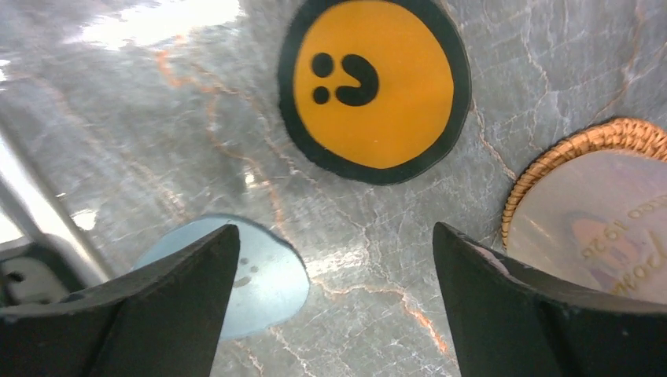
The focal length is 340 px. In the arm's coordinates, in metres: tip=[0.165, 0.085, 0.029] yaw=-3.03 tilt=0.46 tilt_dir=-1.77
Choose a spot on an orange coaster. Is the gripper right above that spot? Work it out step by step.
Orange coaster: at (626, 133)
Going straight down, the gripper lands at: (327, 206)
Offset right in the picture ≈ 0.150 m
Offset up in the picture ≈ 0.033 m
Picture right, in the arm's axes = (cos(yaw), sin(yaw)) = (cos(-3.03), sin(-3.03)) = (-0.994, -0.111)
Picture up, in the arm's axes = (-sin(yaw), cos(yaw)) = (0.111, -0.994)
Move = offset right * picture right + offset up * picture up = 0.150 * (-0.994, -0.111) + 0.033 * (0.111, -0.994) = (-0.145, -0.049) m
Goal = tip + move = (0.165, 0.085) + (-0.145, -0.049) = (0.020, 0.036) m
Length of the move = sqrt((-0.145)^2 + (-0.049)^2) = 0.153 m
Lined up (within 0.02 m)? 0.153 >= 0.02, so no
